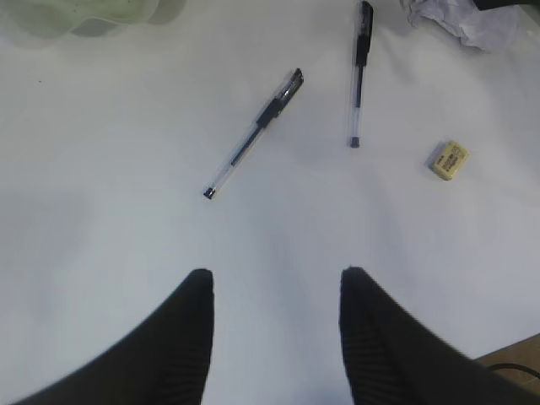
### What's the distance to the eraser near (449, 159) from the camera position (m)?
Approximately 0.396 metres.

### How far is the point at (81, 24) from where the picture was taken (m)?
Somewhere near 0.383 metres.

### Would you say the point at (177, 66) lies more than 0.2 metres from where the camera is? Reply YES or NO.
YES

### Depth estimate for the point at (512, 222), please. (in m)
Maybe 0.405 metres.

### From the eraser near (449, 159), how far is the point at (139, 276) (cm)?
~30.1 centimetres

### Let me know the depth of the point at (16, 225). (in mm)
About 347 millimetres.

